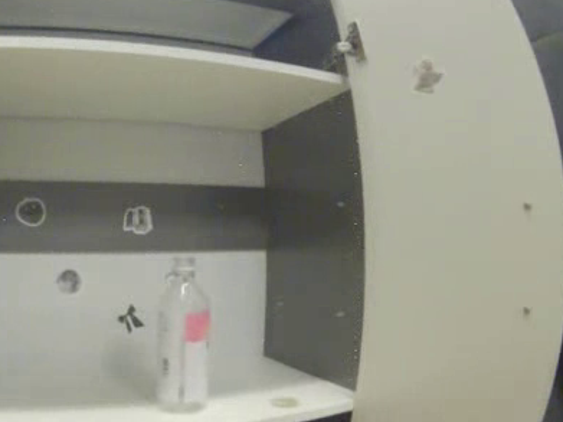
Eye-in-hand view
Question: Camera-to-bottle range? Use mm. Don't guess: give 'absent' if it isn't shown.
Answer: Looks like 501 millimeters.

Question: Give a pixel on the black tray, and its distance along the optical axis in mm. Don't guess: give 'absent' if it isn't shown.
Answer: absent

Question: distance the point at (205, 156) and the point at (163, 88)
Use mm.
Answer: About 213 millimeters.

